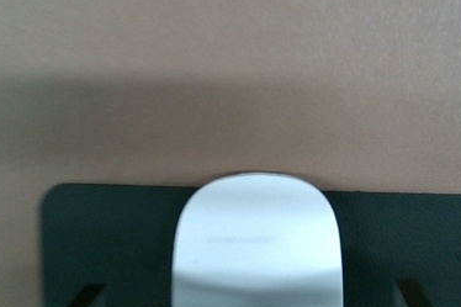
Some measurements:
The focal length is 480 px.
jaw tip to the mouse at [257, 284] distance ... 4 mm.
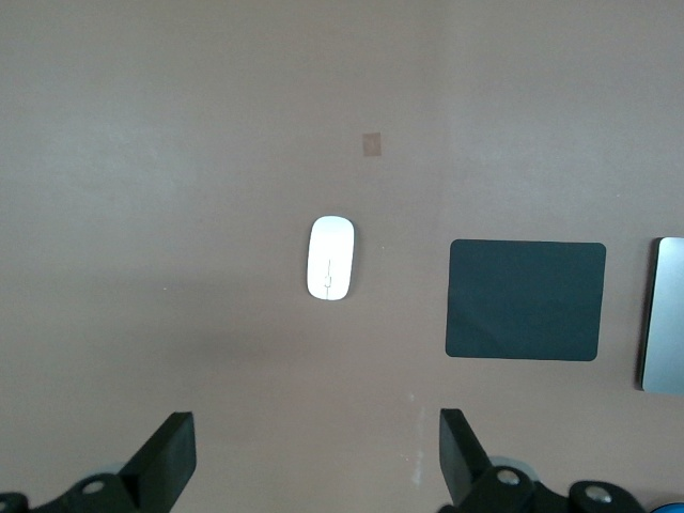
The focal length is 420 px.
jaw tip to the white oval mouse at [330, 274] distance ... 395 mm.
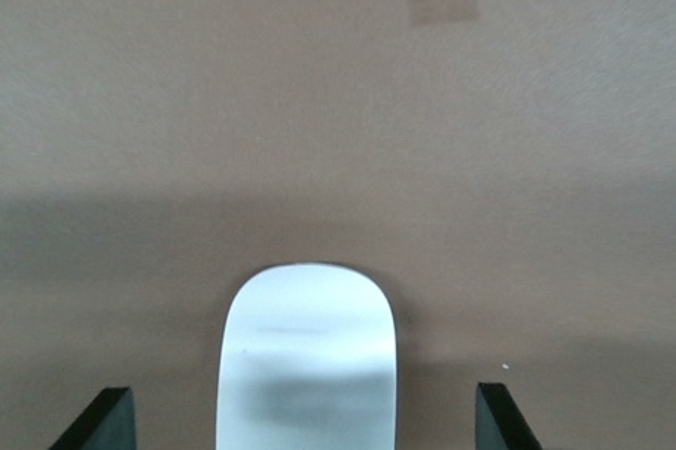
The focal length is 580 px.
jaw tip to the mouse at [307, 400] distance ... 26 mm.
